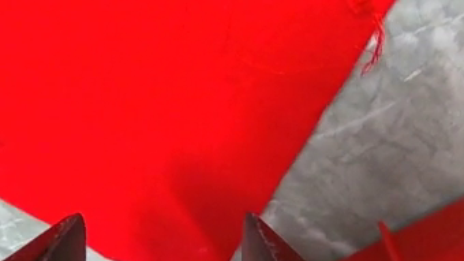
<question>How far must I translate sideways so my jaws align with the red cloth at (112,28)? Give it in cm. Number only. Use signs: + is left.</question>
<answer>+1.7</answer>
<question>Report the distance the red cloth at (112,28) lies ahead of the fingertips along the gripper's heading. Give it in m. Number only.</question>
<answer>0.060</answer>
